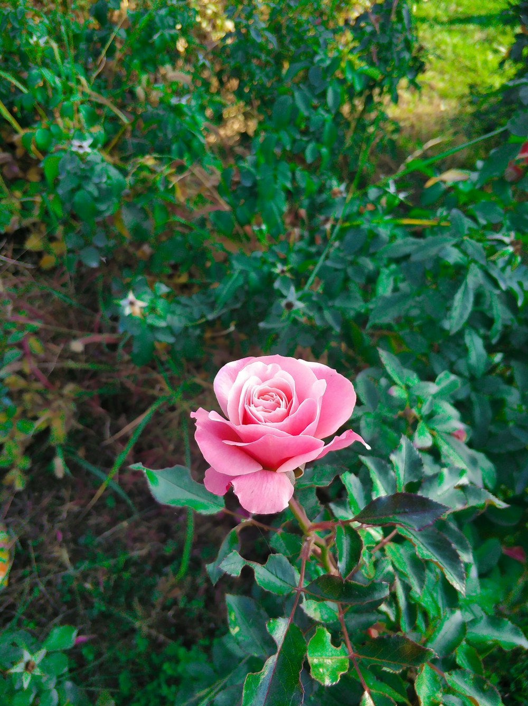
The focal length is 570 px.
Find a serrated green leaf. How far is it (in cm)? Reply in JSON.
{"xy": [402, 511], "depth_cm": 31.4}
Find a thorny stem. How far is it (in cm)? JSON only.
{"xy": [351, 649], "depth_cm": 33.0}
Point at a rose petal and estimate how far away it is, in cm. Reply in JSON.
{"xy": [282, 450], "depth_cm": 26.8}
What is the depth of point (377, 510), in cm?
32.2
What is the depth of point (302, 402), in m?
0.277
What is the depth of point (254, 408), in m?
0.269
